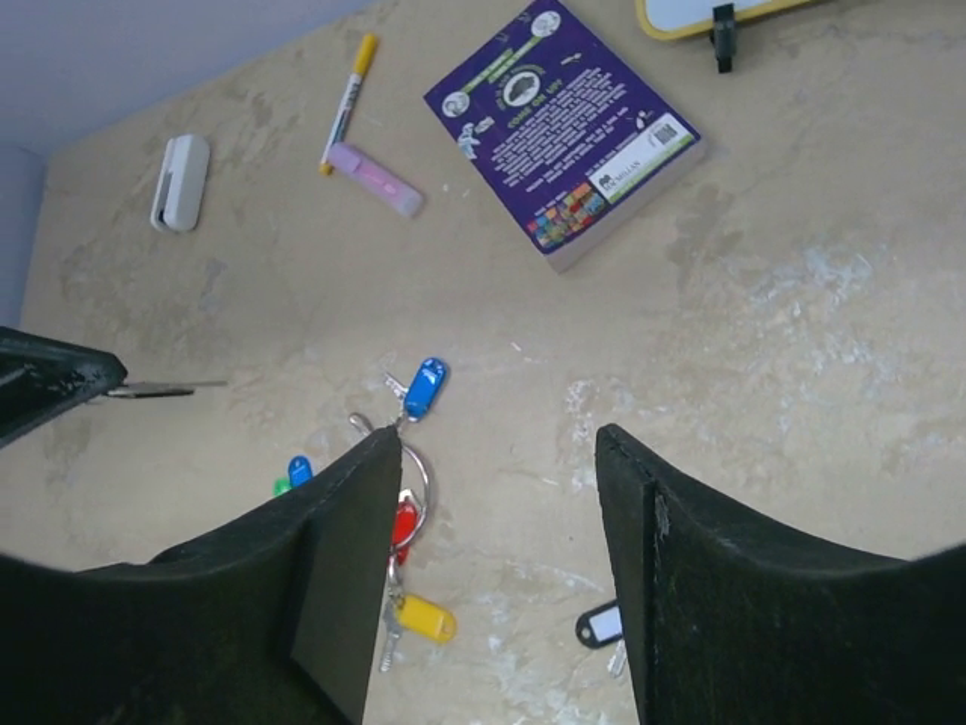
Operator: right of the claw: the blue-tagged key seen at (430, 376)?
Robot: no
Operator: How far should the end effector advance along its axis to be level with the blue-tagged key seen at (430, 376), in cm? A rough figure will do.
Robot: 20 cm
